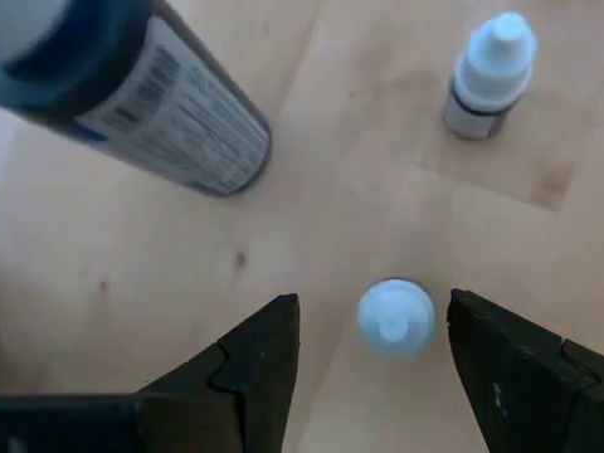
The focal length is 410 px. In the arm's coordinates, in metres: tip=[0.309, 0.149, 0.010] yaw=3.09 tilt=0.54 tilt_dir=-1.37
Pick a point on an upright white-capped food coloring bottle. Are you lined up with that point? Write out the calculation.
Upright white-capped food coloring bottle: at (397, 316)
Spot straight below the gripper: (370, 301)
Offset right in the image ~ 0.006 m
Offset up in the image ~ -0.003 m
Image right, in the arm's axes = (cos(yaw), sin(yaw)) = (cos(3.09), sin(3.09)) = (-0.999, 0.052)
Image up, in the arm's axes = (-sin(yaw), cos(yaw)) = (-0.052, -0.999)
Move = offset right * image right + offset up * image up = 0.006 * (-0.999, 0.052) + (-0.003) * (-0.052, -0.999) = (-0.006, 0.003) m
New position = tip + move = (0.309, 0.149) + (-0.006, 0.003) = (0.303, 0.152) m
Length of the move = sqrt((-0.006)**2 + 0.003**2) = 0.007 m
Lined up (within 0.02 m)? 0.007 < 0.02, so yes
